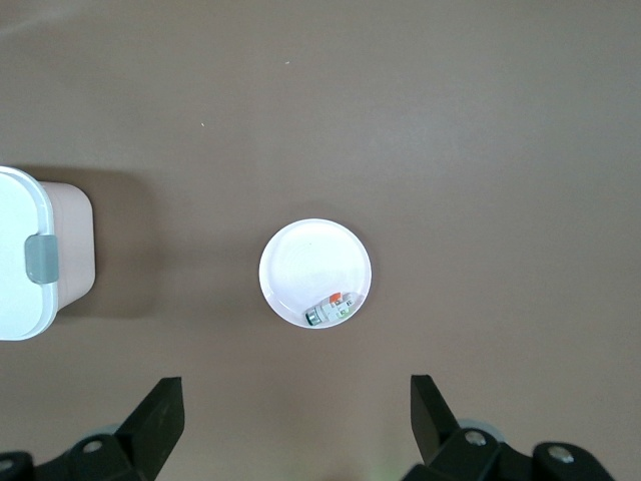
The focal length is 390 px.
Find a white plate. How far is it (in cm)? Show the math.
Pixel: (314, 260)
Edge pixels: (276, 312), (354, 234)
Size in pixels = √((354 - 276)² + (312 - 234)²) = 110 px
Actual size ≈ 18.4 cm
Depth = focal length × actual size / size in pixels = 390 × 18.4 / 110 = 65.2 cm
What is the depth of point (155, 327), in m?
0.682
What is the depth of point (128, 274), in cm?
66.9
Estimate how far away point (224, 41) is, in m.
0.605
